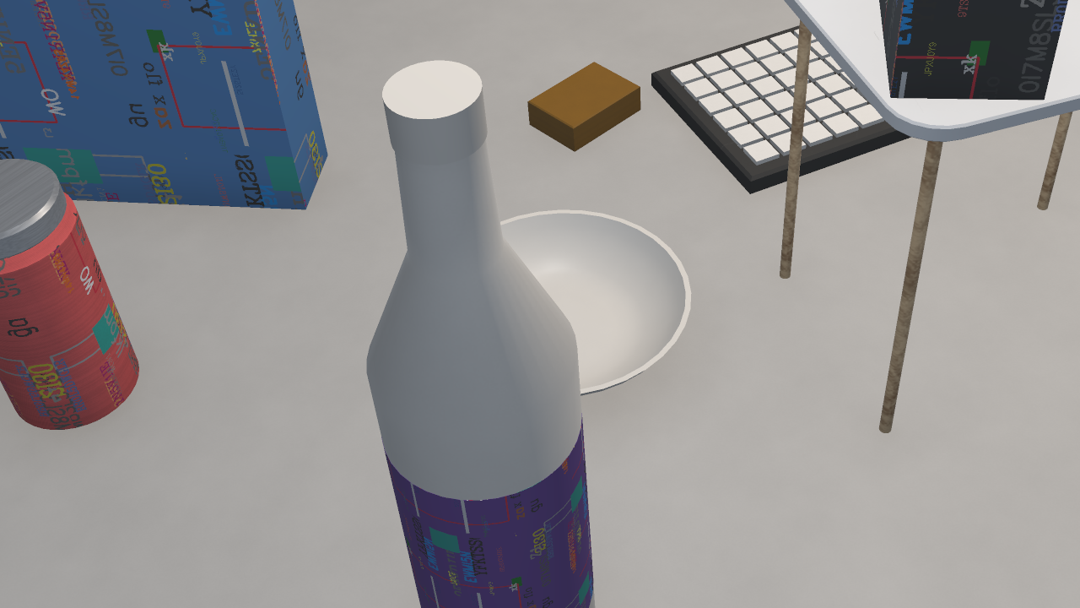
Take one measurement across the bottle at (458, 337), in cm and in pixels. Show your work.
True size ≈ 7.1 cm
Edges: (371, 344), (572, 330)
Size in the image = √((572 − 371)² + (344 − 330)²) = 201 px
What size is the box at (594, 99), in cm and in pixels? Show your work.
True size ≈ 6.7 cm
Edges: (541, 132), (627, 80)
Size in the image = √((627 − 541)² + (132 − 80)²) = 100 px
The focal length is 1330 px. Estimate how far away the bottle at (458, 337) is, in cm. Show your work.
Depth = focal length × true size ÷ size in the image = 1330 × 7.1 ÷ 201 = 47.0 cm
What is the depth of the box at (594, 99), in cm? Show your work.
Depth = focal length × true size ÷ size in the image = 1330 × 6.7 ÷ 100 = 89.1 cm
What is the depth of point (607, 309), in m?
0.749
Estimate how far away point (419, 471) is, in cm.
47.5
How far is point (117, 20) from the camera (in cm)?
75.3
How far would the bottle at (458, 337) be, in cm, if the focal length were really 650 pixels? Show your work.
Depth = focal length × true size ÷ size in the image = 650 × 7.1 ÷ 201 = 23.0 cm
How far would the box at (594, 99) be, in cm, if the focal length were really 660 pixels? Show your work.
Depth = focal length × true size ÷ size in the image = 660 × 6.7 ÷ 100 = 44.2 cm
